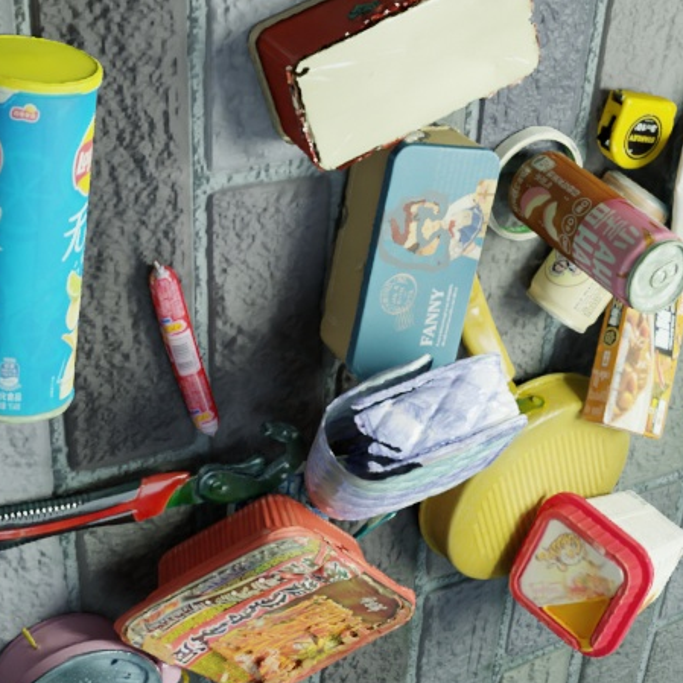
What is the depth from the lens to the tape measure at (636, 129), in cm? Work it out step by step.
Edges: (596, 128), (673, 128)
True size parallel to the image plane ≈ 5.7 cm
Size in the image = 673 - 596 = 77 px
Focal length ≈ 1400 px
Distance from the camera = focal length × true size / size in the image = 1400 × 5.7 / 77 = 103.6 cm
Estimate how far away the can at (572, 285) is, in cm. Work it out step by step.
Edges: (643, 188), (552, 317)
True size parallel to the image plane ≈ 12.0 cm
Size in the image = √((643 - 552)² + (317 - 188)²) = 158 px
Distance from the camera = focal length × true size / size in the image = 1400 × 12.0 / 158 = 106.3 cm
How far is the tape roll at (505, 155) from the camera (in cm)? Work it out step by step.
Edges: (534, 126), (534, 238)
True size parallel to the image plane ≈ 8.2 cm
Size in the image = 238 - 126 = 112 px
Distance from the camera = focal length × true size / size in the image = 1400 × 8.2 / 112 = 102.5 cm
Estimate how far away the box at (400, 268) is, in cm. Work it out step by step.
Edges: (432, 126), (387, 368)
True size parallel to the image plane ≈ 16.8 cm
Size in the image = √((432 - 387)² + (368 - 126)²) = 246 px
Distance from the camera = focal length × true size / size in the image = 1400 × 16.8 / 246 = 95.6 cm
